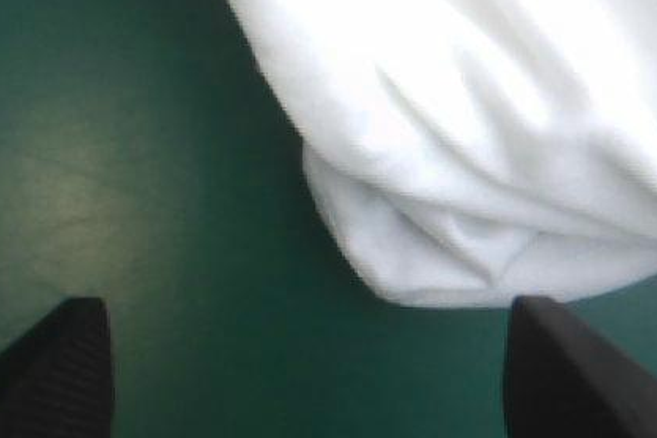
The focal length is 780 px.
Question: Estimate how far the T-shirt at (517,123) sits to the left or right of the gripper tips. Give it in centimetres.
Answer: Something like 3.4 cm to the right.

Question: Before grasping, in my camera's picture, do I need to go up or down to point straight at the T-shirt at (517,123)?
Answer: The gripper should go up.

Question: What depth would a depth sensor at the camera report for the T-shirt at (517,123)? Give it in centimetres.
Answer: I'd say 13.1 cm.

